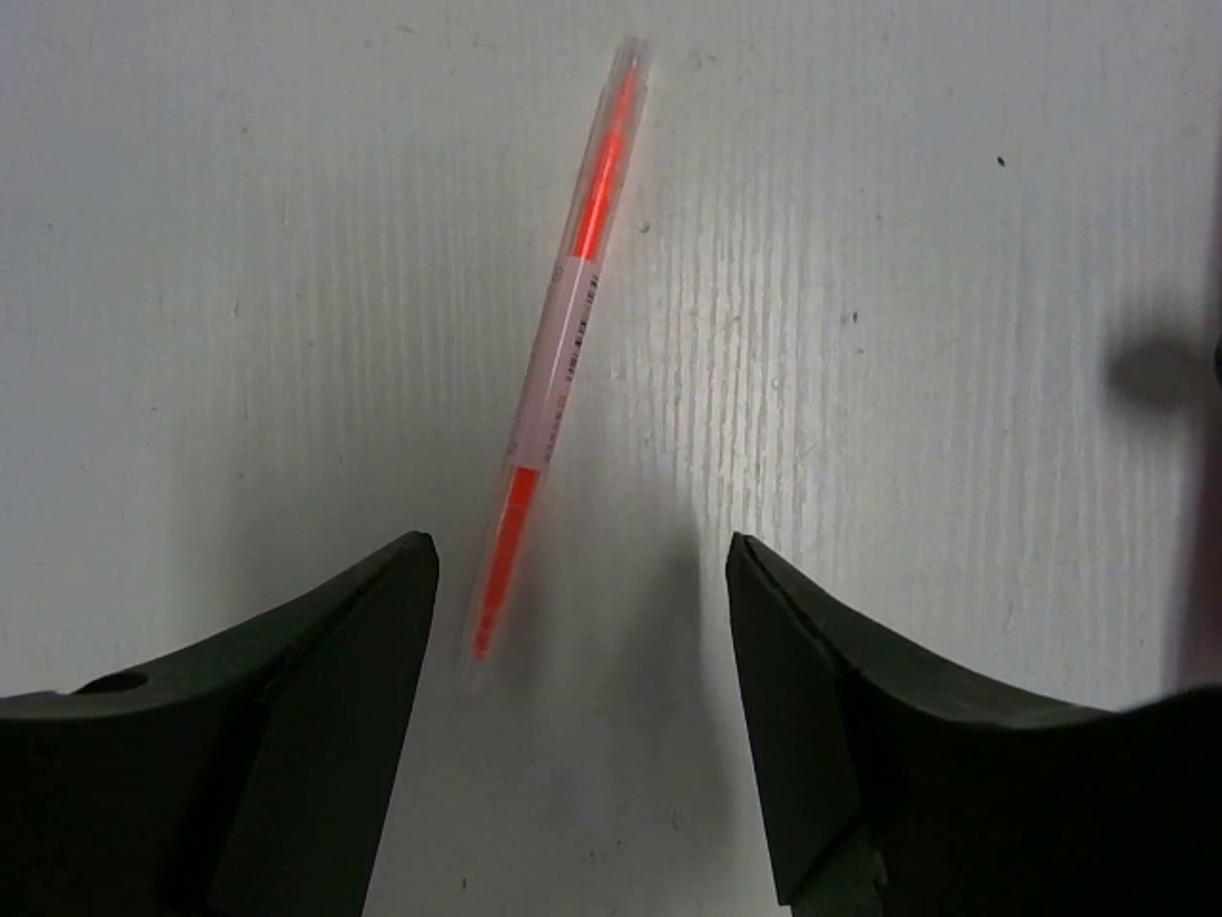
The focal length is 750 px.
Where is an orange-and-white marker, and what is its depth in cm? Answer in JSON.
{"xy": [575, 277], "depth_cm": 17.4}
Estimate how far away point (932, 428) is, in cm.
17.8
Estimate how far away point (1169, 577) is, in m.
0.181
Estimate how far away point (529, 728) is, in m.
0.177
